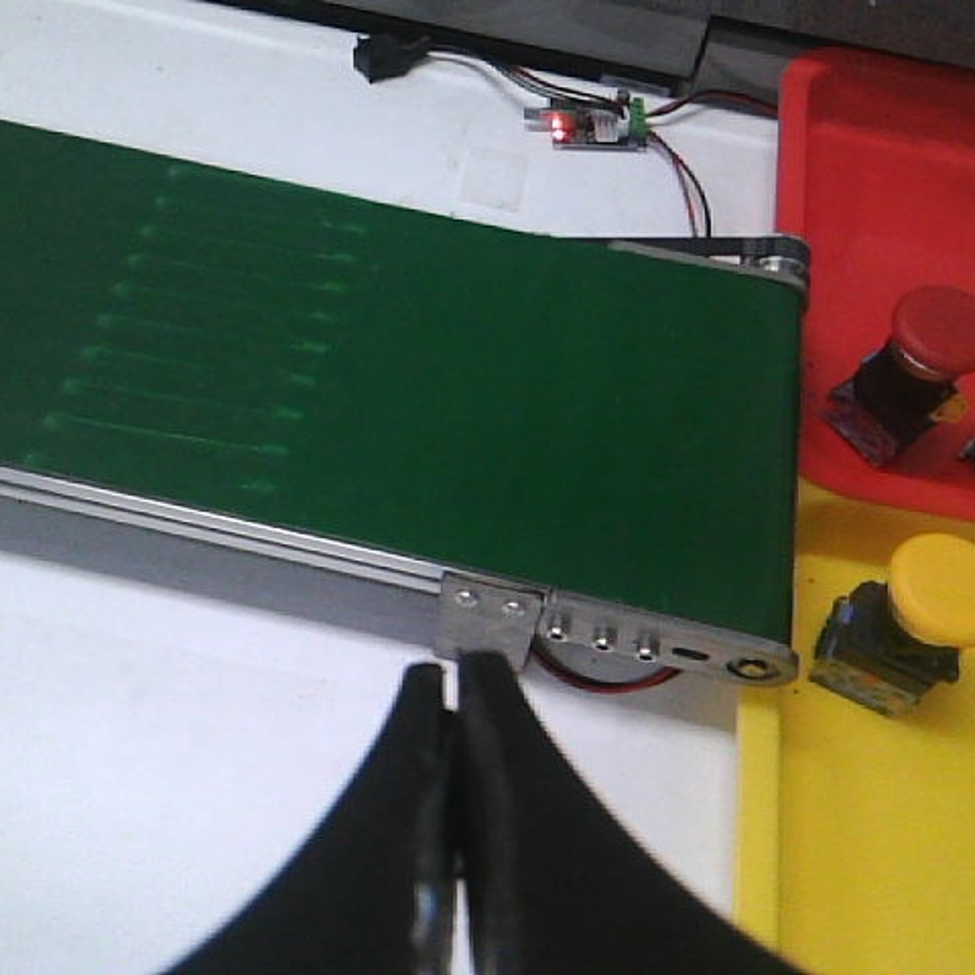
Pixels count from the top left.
Q1. Would you need to add to the yellow button at (947, 588)'s x-coordinate to reach the centre's x?
A1. No.

Q2. Looking through the wrist camera, on which side of the gripper would you not find the red button at (943, 326): left or right?
A2. Left.

Q3. If the red button at (943, 326) is the target, which direction of camera turn would worsen the aim, left or right?
A3. Left.

